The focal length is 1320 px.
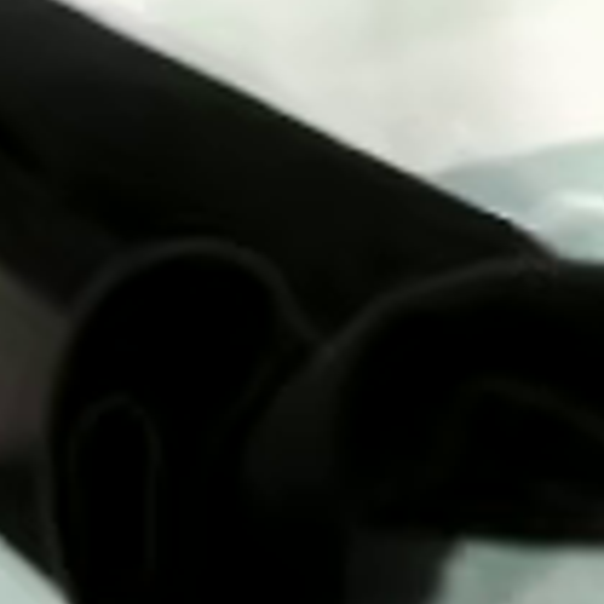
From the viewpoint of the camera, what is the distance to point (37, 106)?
46.4 cm

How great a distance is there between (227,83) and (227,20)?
0.84 inches

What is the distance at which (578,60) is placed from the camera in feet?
1.29

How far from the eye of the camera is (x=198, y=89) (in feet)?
1.45

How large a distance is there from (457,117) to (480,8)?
3.3 centimetres

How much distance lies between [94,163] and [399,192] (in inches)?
4.26

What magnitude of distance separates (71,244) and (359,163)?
10.0cm

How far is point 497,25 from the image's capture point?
40.5 cm

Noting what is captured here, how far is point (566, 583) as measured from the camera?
384 millimetres

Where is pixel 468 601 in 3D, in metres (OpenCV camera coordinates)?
(0.049, 0.089, 0.397)

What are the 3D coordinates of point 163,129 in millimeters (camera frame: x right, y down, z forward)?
(-46, -58, 442)

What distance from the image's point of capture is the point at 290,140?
1.391 feet

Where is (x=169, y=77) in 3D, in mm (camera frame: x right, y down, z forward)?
(-45, -76, 448)

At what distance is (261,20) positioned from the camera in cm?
44.4

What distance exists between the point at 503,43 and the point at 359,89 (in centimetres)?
4.7

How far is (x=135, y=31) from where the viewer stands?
469mm

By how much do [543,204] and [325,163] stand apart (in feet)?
0.22

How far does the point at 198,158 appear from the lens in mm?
432
